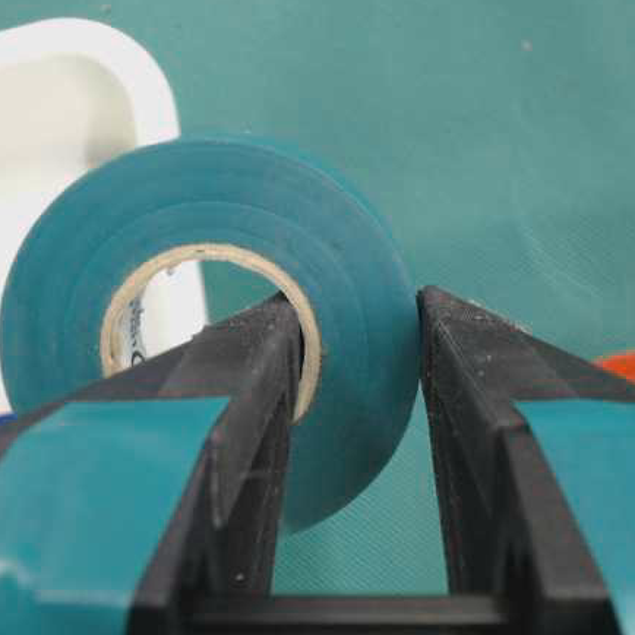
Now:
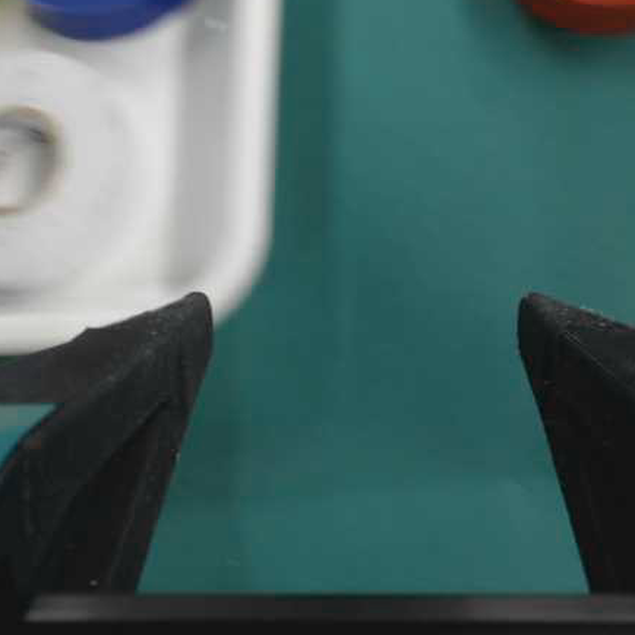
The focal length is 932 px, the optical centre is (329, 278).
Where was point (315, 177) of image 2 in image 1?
out of view
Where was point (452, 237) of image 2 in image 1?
out of view
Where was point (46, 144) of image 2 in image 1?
out of view
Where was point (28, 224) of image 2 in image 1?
out of view
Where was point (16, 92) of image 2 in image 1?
out of view
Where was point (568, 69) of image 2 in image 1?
out of view
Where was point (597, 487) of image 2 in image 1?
on the gripper
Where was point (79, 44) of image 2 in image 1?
out of view
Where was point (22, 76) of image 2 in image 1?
out of view
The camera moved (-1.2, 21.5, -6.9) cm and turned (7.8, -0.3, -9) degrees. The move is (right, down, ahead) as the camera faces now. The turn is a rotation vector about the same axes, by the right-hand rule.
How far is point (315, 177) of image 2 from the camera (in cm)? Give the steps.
Same point in image 1: out of view, so can't triangulate
Depth ≈ 29.5 cm
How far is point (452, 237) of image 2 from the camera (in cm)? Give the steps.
Same point in image 1: out of view, so can't triangulate
Depth ≈ 28.2 cm
